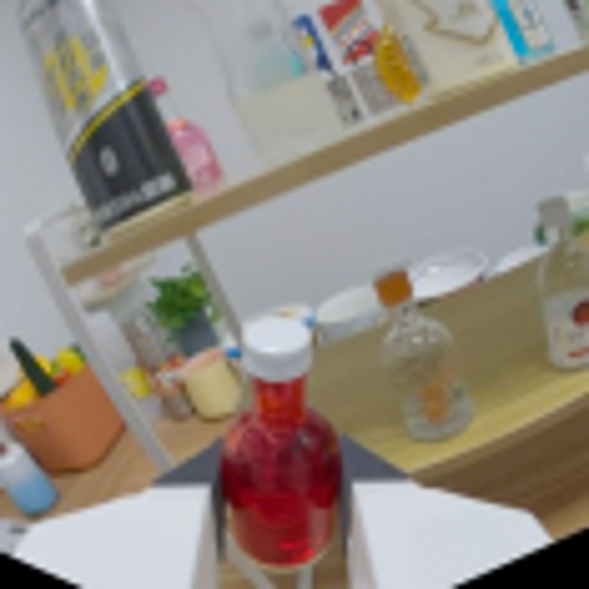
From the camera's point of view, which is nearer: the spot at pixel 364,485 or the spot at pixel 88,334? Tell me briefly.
The spot at pixel 364,485 is closer to the camera.
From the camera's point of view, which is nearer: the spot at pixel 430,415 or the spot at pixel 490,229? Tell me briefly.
The spot at pixel 430,415 is closer to the camera.
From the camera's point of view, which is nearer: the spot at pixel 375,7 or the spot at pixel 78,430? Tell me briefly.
The spot at pixel 78,430 is closer to the camera.
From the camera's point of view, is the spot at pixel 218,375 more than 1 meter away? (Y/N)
N
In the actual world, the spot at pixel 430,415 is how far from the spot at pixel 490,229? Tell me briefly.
Best guess: 1.983 meters.
